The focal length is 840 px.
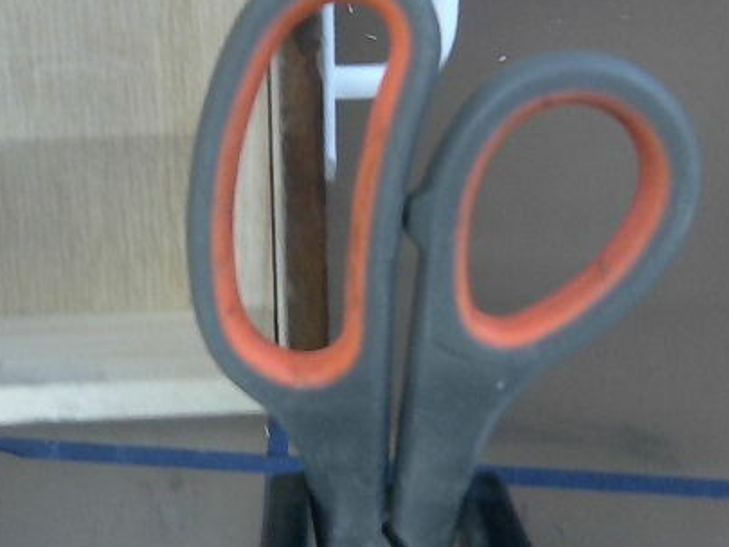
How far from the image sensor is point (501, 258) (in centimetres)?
37.2

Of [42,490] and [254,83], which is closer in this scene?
[254,83]

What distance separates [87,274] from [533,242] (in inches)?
8.04

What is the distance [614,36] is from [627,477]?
0.205 m

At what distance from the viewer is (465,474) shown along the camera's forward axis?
14.6 centimetres

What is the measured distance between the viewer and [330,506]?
0.144m

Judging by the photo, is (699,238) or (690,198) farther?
(699,238)

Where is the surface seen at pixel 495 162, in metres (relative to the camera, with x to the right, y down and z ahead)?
(0.056, -0.048, 0.360)

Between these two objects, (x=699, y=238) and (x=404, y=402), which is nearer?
(x=404, y=402)

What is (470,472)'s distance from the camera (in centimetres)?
14.7

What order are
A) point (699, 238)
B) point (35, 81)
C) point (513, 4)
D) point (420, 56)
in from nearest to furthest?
point (420, 56) → point (35, 81) → point (513, 4) → point (699, 238)

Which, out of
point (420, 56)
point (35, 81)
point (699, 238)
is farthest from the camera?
point (699, 238)

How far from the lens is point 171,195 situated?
0.768 feet

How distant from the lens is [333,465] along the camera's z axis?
0.464 ft

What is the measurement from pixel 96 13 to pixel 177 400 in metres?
0.105

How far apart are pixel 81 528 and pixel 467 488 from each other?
303 millimetres

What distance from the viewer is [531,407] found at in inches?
15.54

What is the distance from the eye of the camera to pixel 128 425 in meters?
0.383

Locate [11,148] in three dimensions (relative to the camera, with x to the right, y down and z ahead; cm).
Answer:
(-9.7, -3.4, 22.4)

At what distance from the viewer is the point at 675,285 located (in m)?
0.382

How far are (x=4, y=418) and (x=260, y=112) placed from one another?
95 millimetres

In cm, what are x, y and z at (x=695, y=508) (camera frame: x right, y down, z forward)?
(15.8, 11.2, 41.6)

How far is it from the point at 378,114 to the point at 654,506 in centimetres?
34.2
